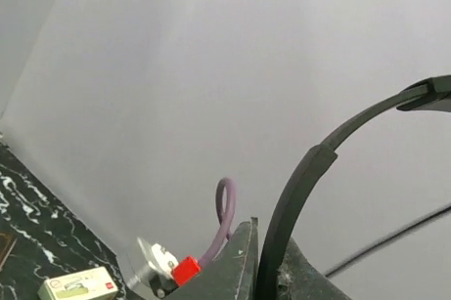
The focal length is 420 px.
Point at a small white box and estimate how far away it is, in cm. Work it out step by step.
Position in the image: (84, 288)
Opposite edges: (41, 299), (112, 282)
Size in pixels = √((112 - 41)² + (299 - 282)²) = 73 px
Physical size ≈ 11.4 cm
Distance from the camera = focal length · physical size / size in pixels = 420 · 11.4 / 73 = 65.6 cm
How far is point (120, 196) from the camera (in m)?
0.84
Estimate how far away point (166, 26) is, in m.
0.72
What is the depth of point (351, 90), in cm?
64.3
